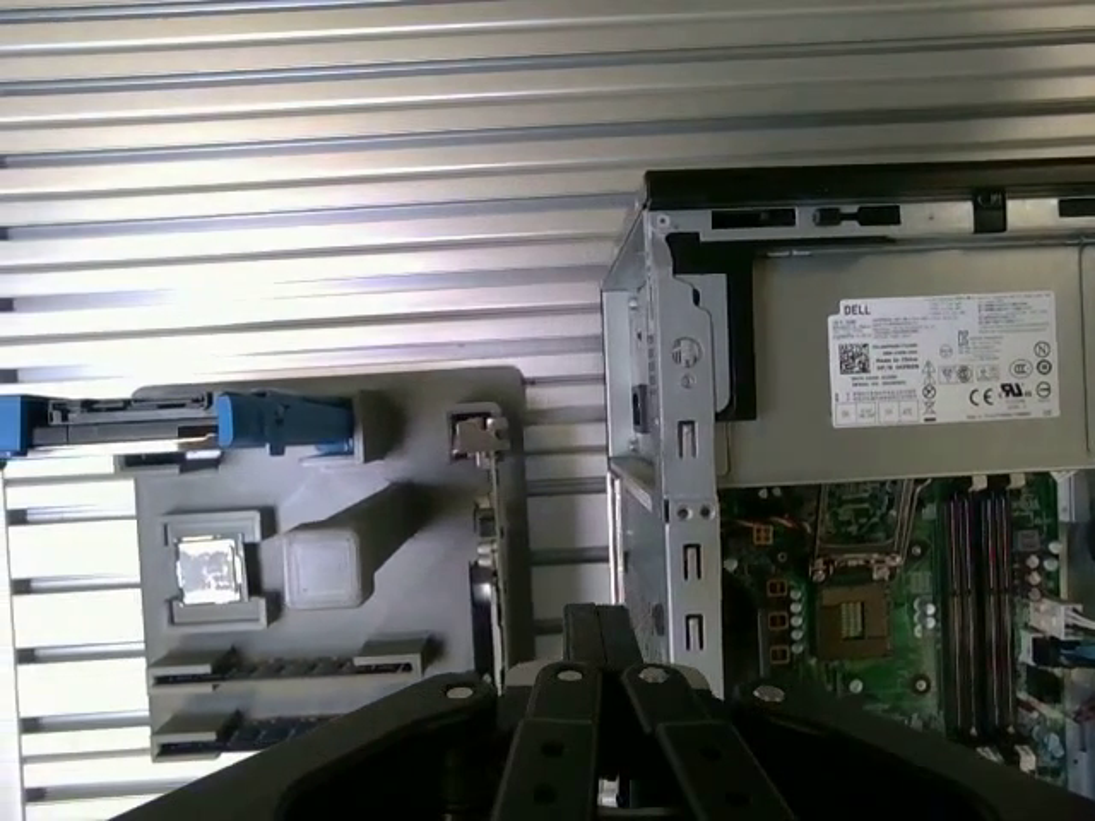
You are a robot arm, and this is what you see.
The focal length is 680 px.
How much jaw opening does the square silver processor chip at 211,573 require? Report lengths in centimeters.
Roughly 3.6cm.

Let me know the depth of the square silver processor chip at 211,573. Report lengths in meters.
That's 0.361m.

